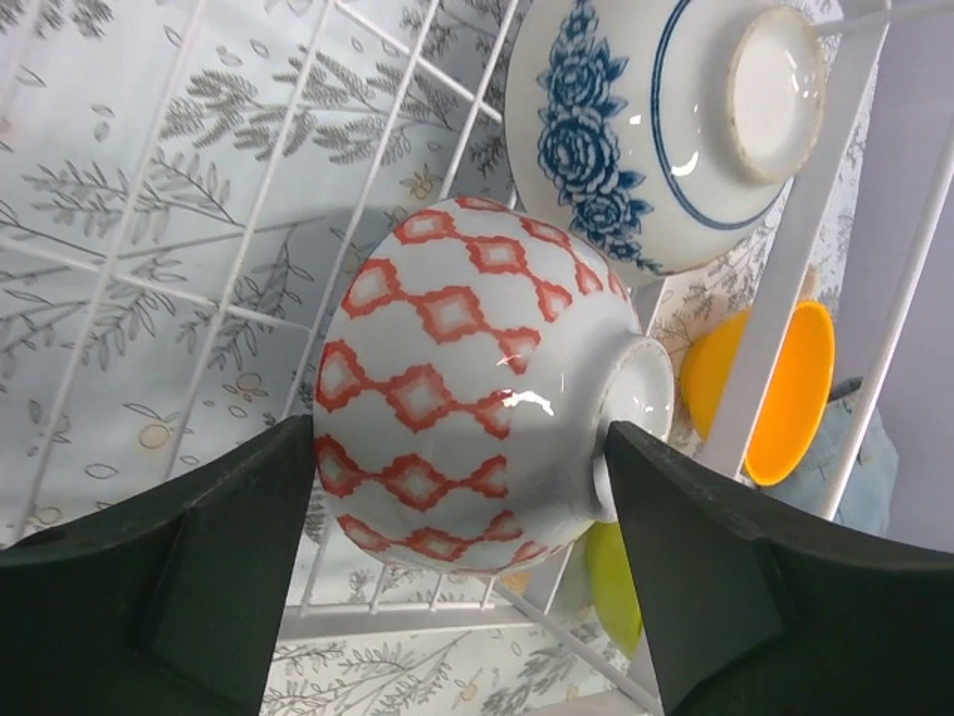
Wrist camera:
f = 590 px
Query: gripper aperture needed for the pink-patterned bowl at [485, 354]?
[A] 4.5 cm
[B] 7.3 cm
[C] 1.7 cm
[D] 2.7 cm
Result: B
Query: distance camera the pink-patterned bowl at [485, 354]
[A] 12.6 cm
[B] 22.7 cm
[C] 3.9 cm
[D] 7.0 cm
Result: A
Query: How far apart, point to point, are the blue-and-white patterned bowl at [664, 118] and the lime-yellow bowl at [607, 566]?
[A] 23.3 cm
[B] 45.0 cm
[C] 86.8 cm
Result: A
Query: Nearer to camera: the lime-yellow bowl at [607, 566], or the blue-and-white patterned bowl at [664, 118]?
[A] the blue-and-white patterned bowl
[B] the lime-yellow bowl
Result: A
